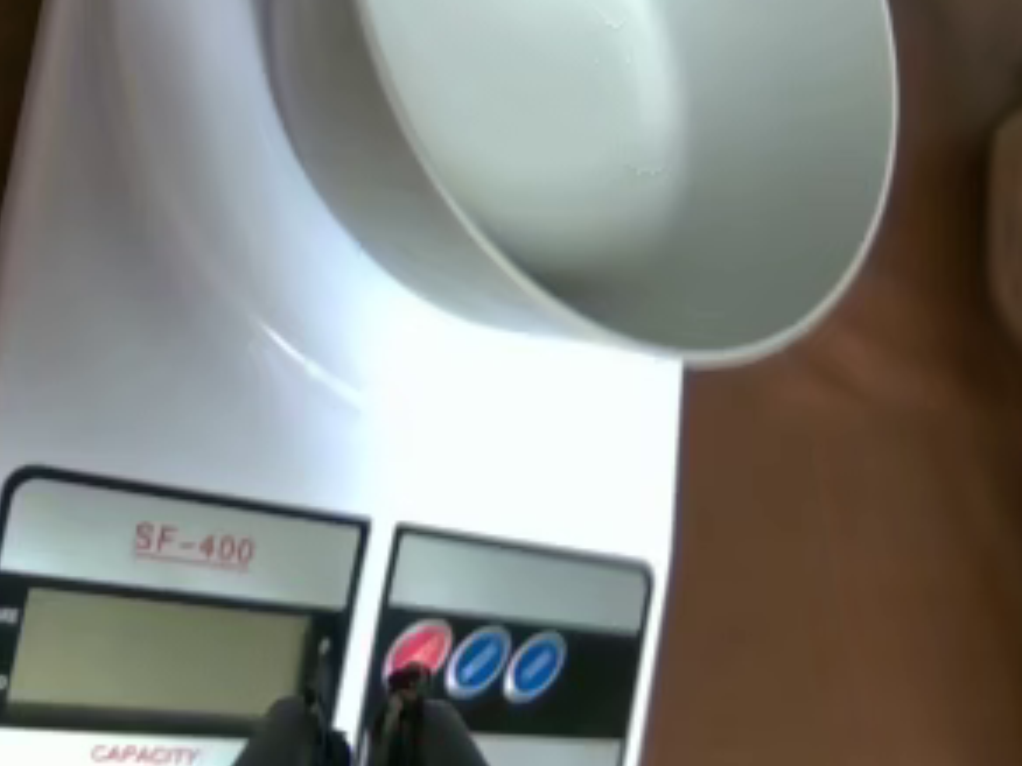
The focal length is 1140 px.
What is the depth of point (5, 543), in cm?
17.8
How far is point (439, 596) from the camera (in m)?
0.221
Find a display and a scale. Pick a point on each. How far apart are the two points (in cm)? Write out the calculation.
Display: pixel (117, 652), depth ≈ 18.8 cm
Scale: pixel (302, 484), depth ≈ 20.6 cm
Gap in the image plane ≈ 3.9 cm
Depth gap = 20.6 - 18.8 = 1.8 cm
Distance = √(gap in the image plane² + depth gap²) = √(3.9² + 1.8²) = 4.3 cm
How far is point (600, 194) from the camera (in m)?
0.227
